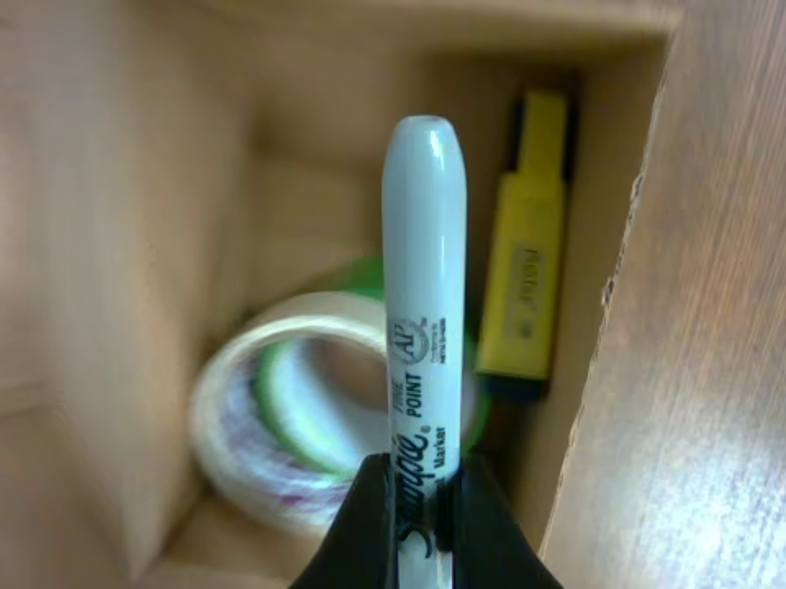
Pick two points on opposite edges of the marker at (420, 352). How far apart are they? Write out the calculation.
Real span ~ 1.1 cm
Opposite edges: (388, 352), (460, 352)
Apparent span = 460 - 388 = 72 px
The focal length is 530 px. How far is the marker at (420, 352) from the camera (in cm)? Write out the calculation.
Depth = focal length * real span / apparent span = 530 * 1.1 / 72 = 8.1 cm
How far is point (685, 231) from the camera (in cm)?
23.2
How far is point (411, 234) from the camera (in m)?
0.076
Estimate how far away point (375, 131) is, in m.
0.226
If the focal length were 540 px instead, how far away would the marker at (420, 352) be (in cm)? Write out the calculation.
Depth = focal length * real span / apparent span = 540 * 1.1 / 72 = 8.2 cm
